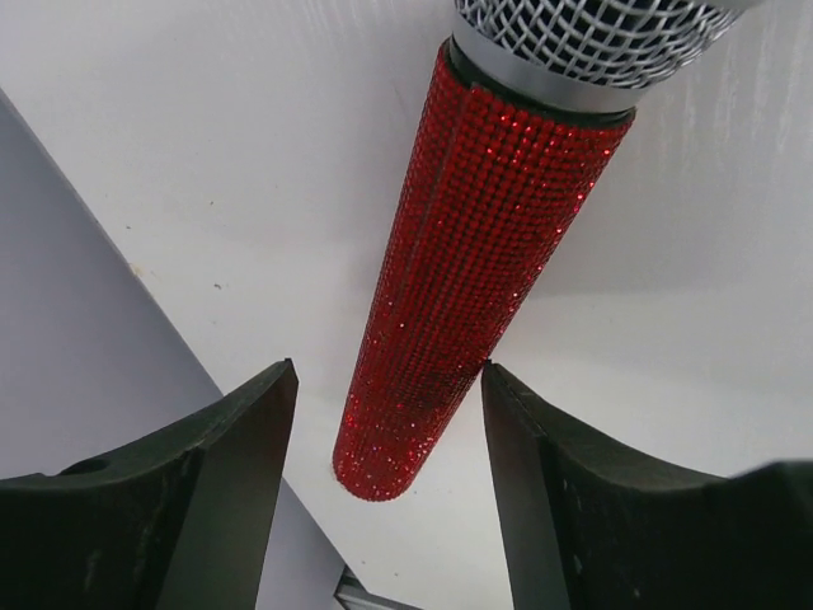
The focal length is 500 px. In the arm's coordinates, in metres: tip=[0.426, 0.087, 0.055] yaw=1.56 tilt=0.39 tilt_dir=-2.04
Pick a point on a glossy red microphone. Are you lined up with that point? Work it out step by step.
Glossy red microphone: pixel (537, 85)
Where the gripper would land: (388, 373)
Gap right in the picture ≈ 0.032 m
Gap up in the picture ≈ 0.087 m
Picture right, in the arm's axes = (cos(yaw), sin(yaw)) = (cos(1.56), sin(1.56)) = (0.011, 1.000)
Picture up, in the arm's axes = (-sin(yaw), cos(yaw)) = (-1.000, 0.011)
Move = gap right · picture right + gap up · picture up = 0.032 · (0.011, 1.000) + 0.087 · (-1.000, 0.011) = (-0.087, 0.033) m
New position = tip + move = (0.426, 0.087) + (-0.087, 0.033) = (0.339, 0.120) m
Distance to move = √((-0.087)² + 0.033²) = 0.093 m
Lined up (within 0.02 m)? 0.093 ≥ 0.02, so no
